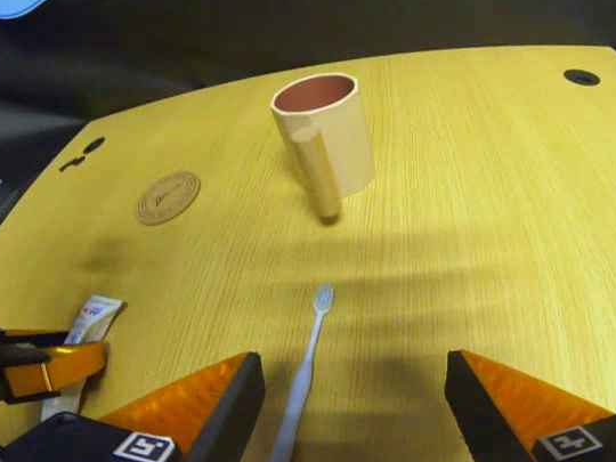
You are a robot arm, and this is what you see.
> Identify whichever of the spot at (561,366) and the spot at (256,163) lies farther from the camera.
spot at (256,163)
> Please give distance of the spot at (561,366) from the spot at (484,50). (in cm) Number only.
52.5
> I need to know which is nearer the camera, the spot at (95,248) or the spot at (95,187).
spot at (95,248)
